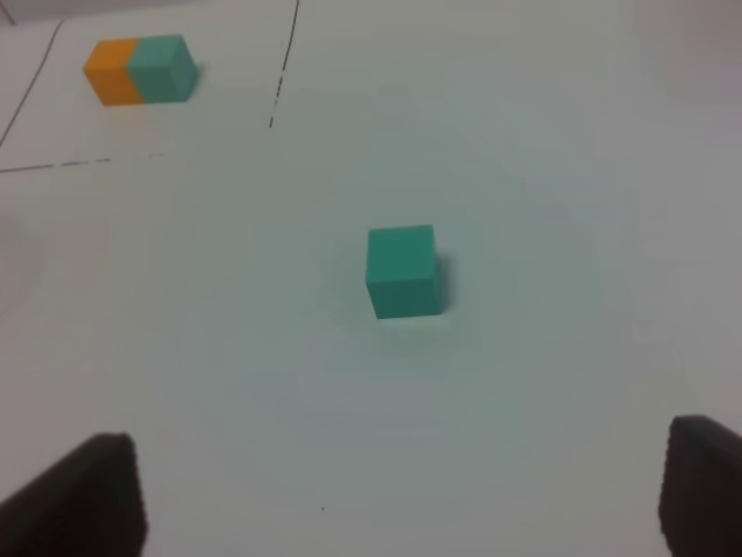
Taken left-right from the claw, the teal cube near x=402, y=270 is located 1.6 centimetres to the right.
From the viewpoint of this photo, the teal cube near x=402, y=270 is 40.3 centimetres away.
